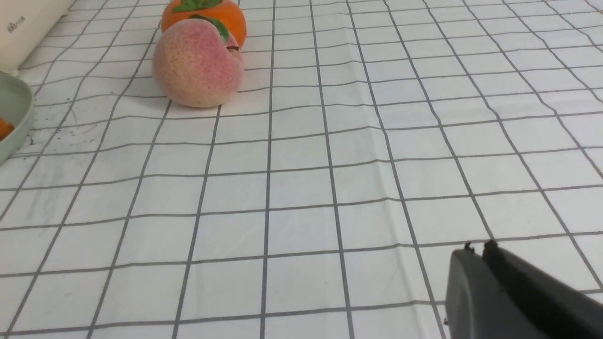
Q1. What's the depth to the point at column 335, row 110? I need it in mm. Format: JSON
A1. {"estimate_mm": 376}

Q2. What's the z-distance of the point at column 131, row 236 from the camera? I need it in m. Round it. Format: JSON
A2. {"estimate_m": 0.29}

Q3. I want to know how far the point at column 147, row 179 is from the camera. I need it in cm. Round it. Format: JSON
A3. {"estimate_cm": 33}

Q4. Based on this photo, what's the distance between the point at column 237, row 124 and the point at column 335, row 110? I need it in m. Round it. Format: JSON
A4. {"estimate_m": 0.09}

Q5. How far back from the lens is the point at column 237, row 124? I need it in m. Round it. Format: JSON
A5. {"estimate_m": 0.37}

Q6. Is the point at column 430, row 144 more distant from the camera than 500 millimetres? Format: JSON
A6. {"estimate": false}

